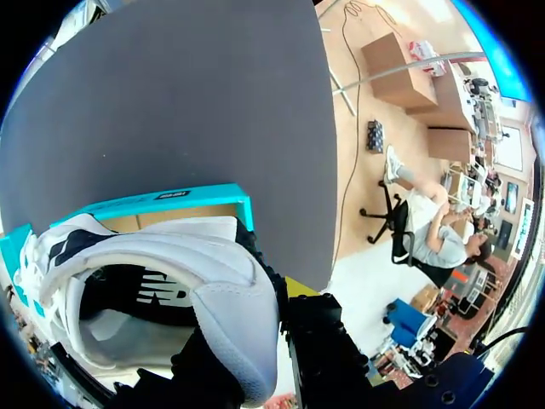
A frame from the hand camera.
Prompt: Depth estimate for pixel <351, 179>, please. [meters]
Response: 1.32 m

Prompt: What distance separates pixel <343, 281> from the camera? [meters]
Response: 1.59 m

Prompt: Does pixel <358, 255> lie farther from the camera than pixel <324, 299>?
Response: Yes

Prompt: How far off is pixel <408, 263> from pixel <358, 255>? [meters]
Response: 0.59 m

